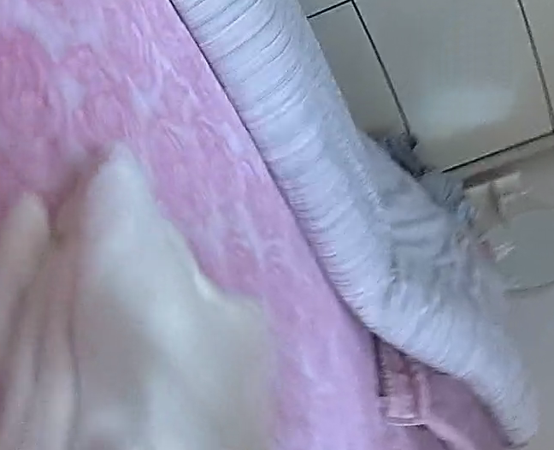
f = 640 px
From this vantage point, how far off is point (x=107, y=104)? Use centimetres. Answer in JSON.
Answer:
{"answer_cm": 49.4}
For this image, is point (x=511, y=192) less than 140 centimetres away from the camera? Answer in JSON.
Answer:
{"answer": false}
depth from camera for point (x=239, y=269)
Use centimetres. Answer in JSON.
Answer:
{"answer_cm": 67.2}
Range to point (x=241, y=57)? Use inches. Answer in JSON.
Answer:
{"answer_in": 32.3}
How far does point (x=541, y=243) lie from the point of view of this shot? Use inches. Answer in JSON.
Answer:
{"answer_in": 84.9}
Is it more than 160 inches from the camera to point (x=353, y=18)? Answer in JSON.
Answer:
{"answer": false}
